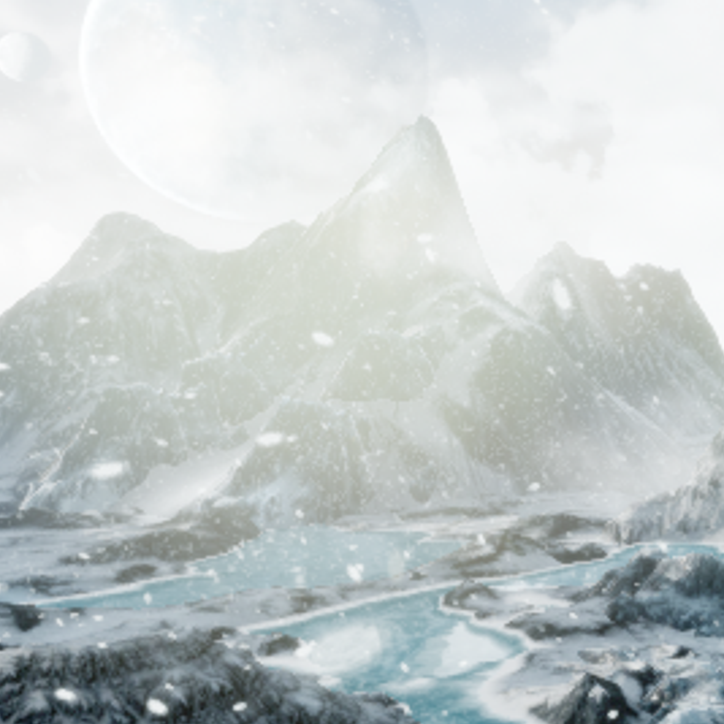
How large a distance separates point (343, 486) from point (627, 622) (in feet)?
99.8

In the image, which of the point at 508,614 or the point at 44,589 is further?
the point at 44,589

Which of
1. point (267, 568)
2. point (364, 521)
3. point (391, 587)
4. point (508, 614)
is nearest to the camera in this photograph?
point (508, 614)

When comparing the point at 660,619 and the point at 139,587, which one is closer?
the point at 660,619

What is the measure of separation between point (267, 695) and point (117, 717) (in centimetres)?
167

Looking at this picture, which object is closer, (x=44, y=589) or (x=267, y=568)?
(x=44, y=589)

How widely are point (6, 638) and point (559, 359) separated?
42.4 meters

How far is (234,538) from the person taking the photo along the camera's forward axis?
1442 inches

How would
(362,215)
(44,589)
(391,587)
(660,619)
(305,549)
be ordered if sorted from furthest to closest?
1. (362,215)
2. (305,549)
3. (44,589)
4. (391,587)
5. (660,619)

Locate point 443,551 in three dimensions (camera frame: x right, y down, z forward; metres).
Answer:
(3.07, 6.30, 30.97)

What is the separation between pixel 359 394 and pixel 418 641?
36.0 m

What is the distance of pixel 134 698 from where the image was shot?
10.2 metres

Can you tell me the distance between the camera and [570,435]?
50.6m

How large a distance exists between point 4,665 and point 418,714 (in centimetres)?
540

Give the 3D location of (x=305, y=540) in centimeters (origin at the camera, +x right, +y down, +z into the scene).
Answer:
(-192, 714, 3862)

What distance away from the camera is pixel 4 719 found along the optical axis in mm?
9780

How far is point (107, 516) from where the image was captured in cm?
4580

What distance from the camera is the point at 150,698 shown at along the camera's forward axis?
10182 millimetres

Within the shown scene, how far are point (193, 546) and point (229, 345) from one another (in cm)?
3887

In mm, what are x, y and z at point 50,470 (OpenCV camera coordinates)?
(-17991, 5961, 58123)

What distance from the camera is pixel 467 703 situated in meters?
12.8

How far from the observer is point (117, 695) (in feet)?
33.4

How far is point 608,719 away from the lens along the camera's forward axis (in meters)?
10.6
